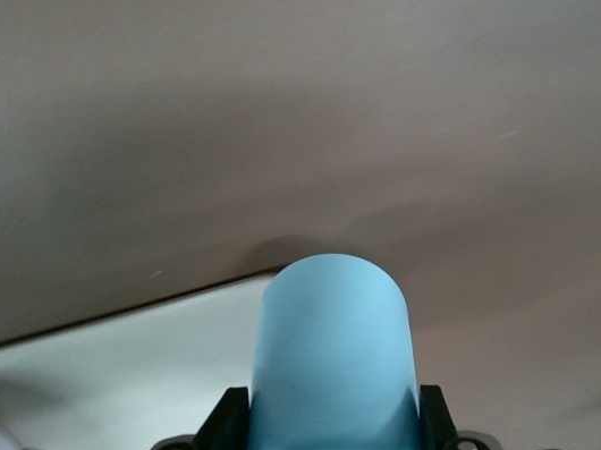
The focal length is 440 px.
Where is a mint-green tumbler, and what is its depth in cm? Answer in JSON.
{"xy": [333, 441], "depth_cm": 12.6}
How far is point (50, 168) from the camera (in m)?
0.21
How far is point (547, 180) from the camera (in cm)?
25.0
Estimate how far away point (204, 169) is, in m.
0.22
